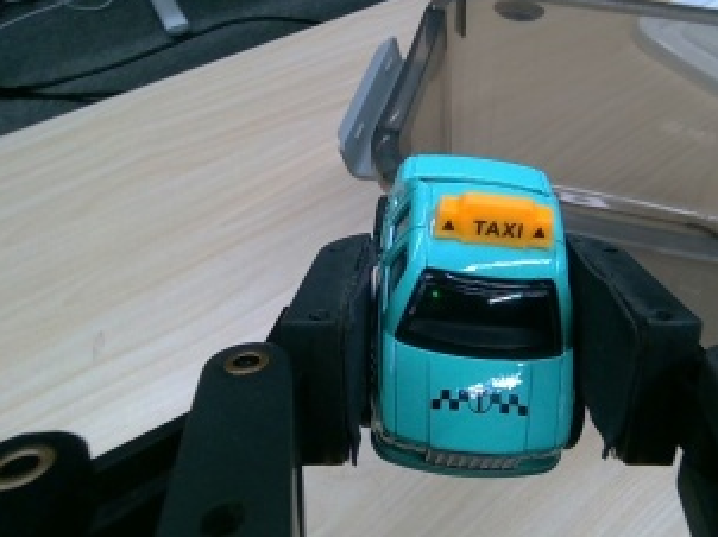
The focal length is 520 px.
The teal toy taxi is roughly 3 cm across.
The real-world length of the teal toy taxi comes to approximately 7 cm.
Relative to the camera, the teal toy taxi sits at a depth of 9 cm.
